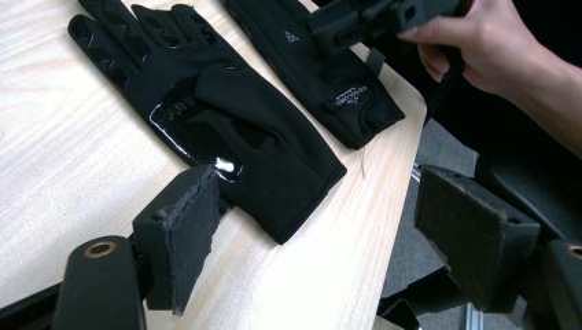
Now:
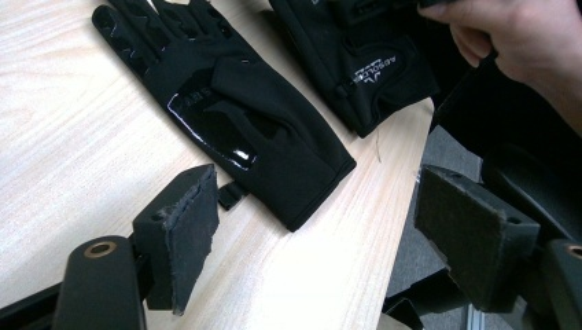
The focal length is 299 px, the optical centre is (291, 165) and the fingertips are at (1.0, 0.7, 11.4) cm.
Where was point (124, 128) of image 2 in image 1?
[103, 143]
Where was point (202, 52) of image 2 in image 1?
[185, 61]
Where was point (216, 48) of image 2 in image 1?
[199, 56]
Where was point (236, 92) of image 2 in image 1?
[221, 101]
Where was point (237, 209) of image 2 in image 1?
[223, 222]
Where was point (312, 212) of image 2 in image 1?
[301, 223]
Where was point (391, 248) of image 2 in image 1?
[384, 254]
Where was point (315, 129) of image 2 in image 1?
[304, 137]
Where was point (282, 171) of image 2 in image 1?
[269, 182]
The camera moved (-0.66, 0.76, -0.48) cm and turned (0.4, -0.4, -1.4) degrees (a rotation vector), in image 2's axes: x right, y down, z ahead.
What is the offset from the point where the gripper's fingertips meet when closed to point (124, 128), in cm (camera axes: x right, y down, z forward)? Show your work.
Same point in image 1: (103, 143)
Lens distortion: small
Corrected for the turn = (103, 143) rotated by (-0.4, 0.4, 1.4) degrees = (107, 141)
Parallax in x = 107 - 124 = -17 px
Pixels from centre = 107 - 291 = -184 px
Depth = (focal length * move right - pixels from centre * move ahead) / parallax = (299 * (-0.66) - (-184) * (-0.48)) / (-17) = (-197.34 - 88.32) / (-17) = -285.66 / (-17) = 16.8 cm
Right of the camera = (x - centre x) * depth / focal length = (124 - 291) * 16.8 / 299 = -9.4 cm
Down from the camera = (y - centre y) * depth / focal length = (128 - 165) * 16.8 / 299 = -2.1 cm
Offset = (right, down, depth) - fingertips = (-9.4, -2.1, 16.8) - (1.0, 0.7, 11.4) = (-10.4, -2.8, 5.4) cm
Would closing now pinch that exact spot? no
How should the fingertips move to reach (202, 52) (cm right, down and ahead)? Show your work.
Same point in image 1: (185, 61)
Lens distortion: small
Corrected for the turn = (185, 61) rotated by (-0.4, 0.4, 1.4) degrees = (190, 61)
Parallax in x = 190 - 202 = -12 px
Pixels from centre = 190 - 291 = -101 px
Depth = (focal length * move right - pixels from centre * move ahead) / parallax = (299 * (-0.66) - (-101) * (-0.48)) / (-12) = (-197.34 - 48.48) / (-12) = -245.82 / (-12) = 20.5 cm
Right of the camera = (x - centre x) * depth / focal length = (202 - 291) * 20.5 / 299 = -6.1 cm
Down from the camera = (y - centre y) * depth / focal length = (52 - 165) * 20.5 / 299 = -7.7 cm
Offset = (right, down, depth) - fingertips = (-6.1, -7.7, 20.5) - (1.0, 0.7, 11.4) = (-7.1, -8.4, 9.1) cm
Would closing now pinch that exact spot? no
